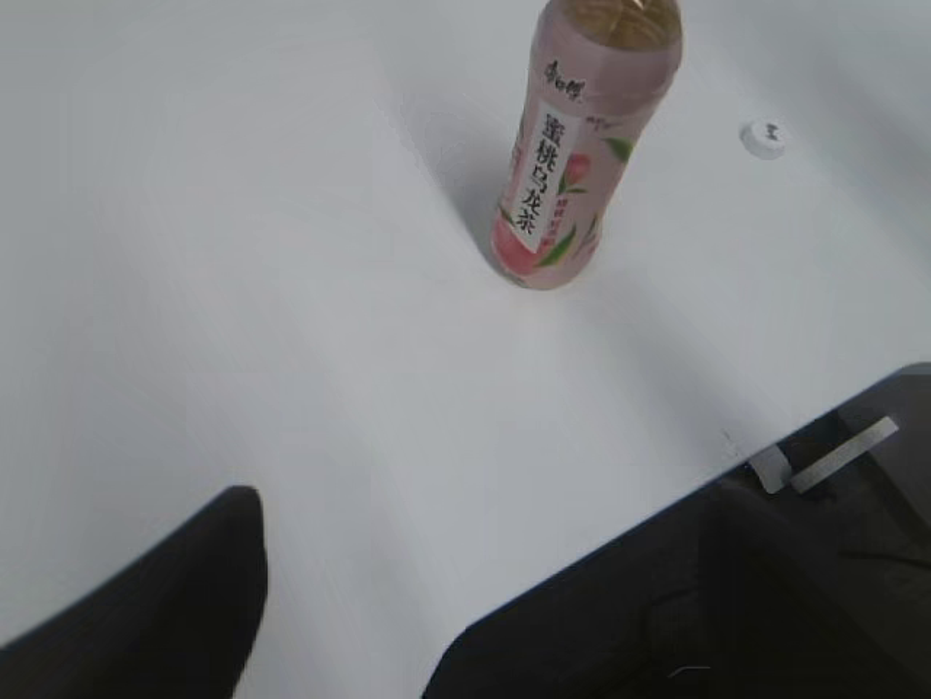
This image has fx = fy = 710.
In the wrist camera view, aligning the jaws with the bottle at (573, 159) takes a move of 45 millimetres to the right and 29 millimetres up.
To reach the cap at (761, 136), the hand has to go right.
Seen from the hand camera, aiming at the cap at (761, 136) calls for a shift up.
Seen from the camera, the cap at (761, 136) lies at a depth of 484 millimetres.
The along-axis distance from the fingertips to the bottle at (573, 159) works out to 233 millimetres.
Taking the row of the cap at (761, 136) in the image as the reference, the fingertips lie below it.
